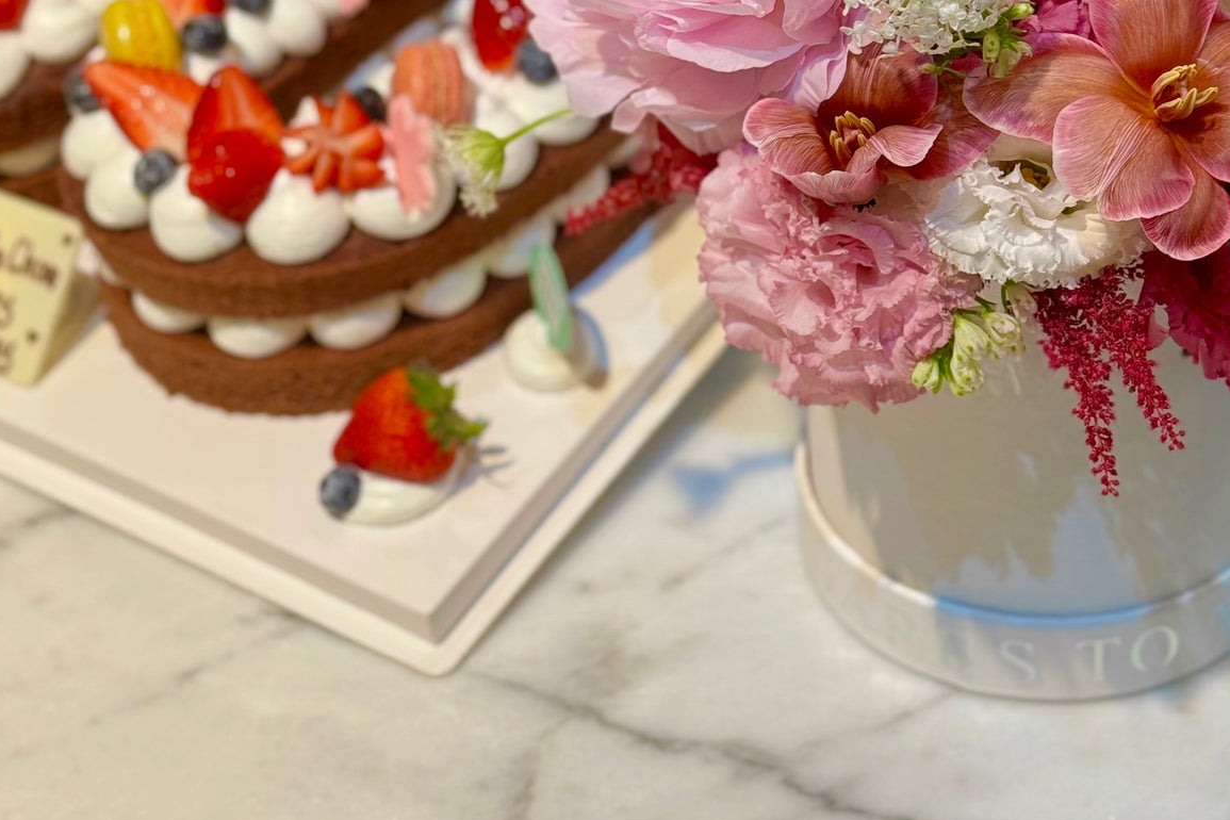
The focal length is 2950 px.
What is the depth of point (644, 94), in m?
0.806
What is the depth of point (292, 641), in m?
0.972
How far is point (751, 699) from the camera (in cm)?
94.5
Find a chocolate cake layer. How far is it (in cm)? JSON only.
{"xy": [339, 267], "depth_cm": 102.5}
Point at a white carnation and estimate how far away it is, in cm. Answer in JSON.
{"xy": [1023, 229], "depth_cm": 78.0}
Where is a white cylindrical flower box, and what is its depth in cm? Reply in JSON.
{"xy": [1045, 535], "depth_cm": 89.0}
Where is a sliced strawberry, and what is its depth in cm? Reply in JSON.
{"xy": [407, 428], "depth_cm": 98.2}
